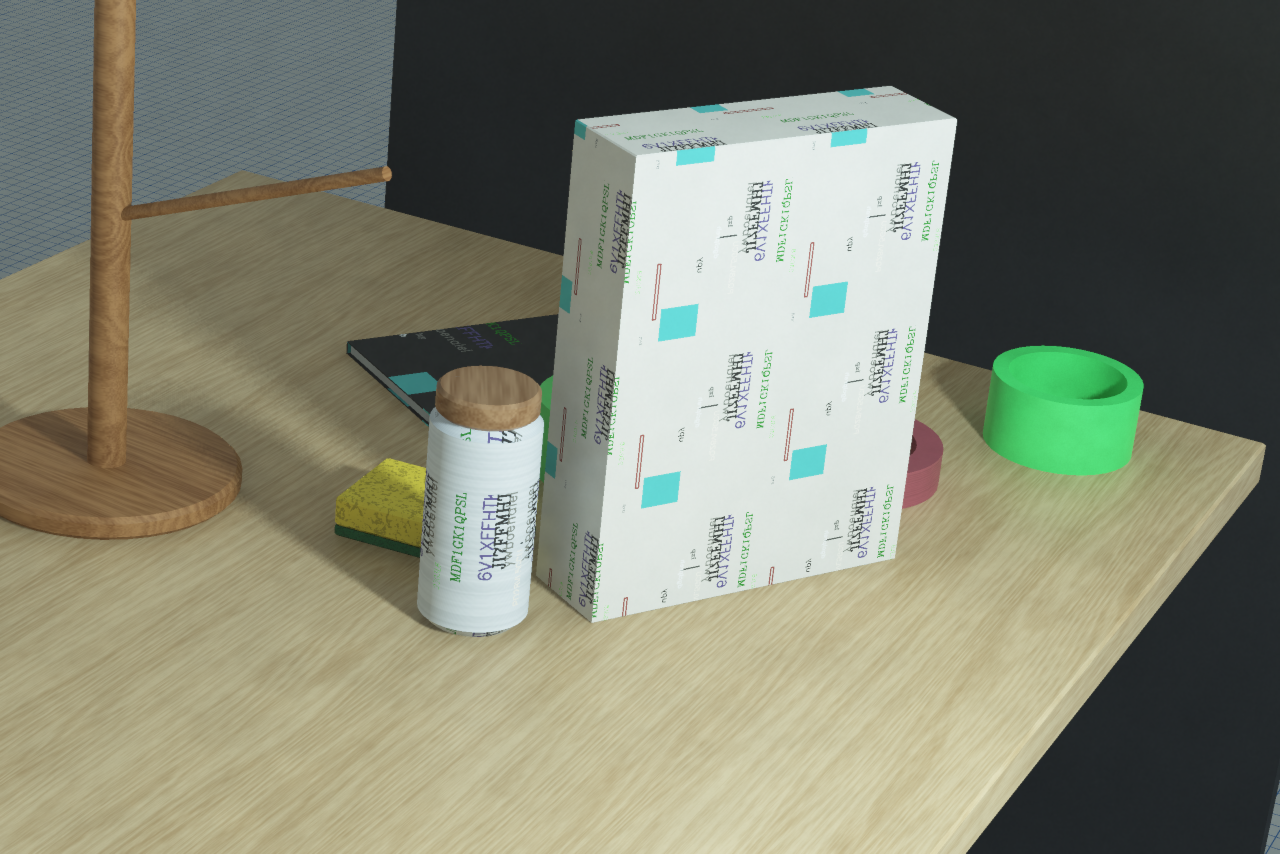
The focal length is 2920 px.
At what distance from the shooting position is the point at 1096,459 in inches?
72.47

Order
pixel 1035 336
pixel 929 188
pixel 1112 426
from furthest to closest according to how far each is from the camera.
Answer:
pixel 1035 336, pixel 1112 426, pixel 929 188

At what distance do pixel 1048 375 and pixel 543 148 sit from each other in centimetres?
61.1

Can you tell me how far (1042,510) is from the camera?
1.79 meters

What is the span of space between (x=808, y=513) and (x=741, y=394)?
0.10 meters

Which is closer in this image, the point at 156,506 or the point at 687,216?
the point at 687,216

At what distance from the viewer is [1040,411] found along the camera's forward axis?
6.002 feet

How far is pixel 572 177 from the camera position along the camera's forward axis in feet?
5.08

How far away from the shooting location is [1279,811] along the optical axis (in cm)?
319.5

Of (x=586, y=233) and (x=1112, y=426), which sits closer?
(x=586, y=233)

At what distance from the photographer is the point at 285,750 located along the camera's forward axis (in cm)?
144.9

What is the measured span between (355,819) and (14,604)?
27.3 centimetres

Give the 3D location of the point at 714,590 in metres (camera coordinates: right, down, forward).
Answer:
(0.042, 0.092, 1.640)

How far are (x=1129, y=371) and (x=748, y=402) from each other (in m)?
0.38

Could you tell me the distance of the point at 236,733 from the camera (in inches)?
57.46

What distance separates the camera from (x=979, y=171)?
7.236 ft

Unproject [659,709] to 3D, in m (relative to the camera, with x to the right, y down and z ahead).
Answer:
(0.010, 0.147, 1.521)

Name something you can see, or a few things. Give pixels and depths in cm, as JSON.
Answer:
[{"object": "box", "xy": [739, 344], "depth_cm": 157.8}]
